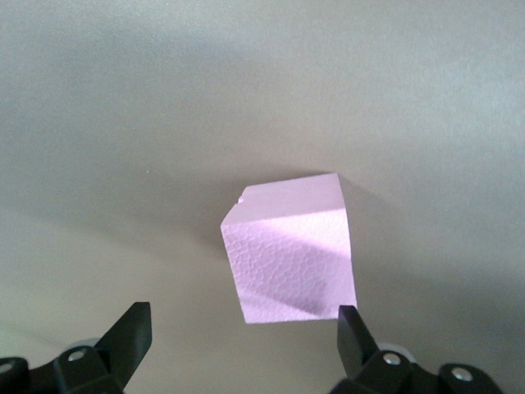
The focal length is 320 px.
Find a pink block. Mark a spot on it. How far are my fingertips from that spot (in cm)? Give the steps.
Where the fingertips would meet: at (245, 320), depth: about 16.4 cm
Pink block: at (285, 230), depth: about 14.2 cm
Forward = object depth - fingertip depth = 14.2 - 16.4 = -2.2 cm
Right of the fingertips: about 1.9 cm
Down from the fingertips: about -4.9 cm
Straight-line distance = sqrt(forward^2 + right^2 + down^2) = sqrt((-2.2)^2 + 1.9^2 + (-4.9)^2) = 5.7 cm
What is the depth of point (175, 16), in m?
0.178
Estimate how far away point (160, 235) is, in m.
0.231
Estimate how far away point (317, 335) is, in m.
0.243
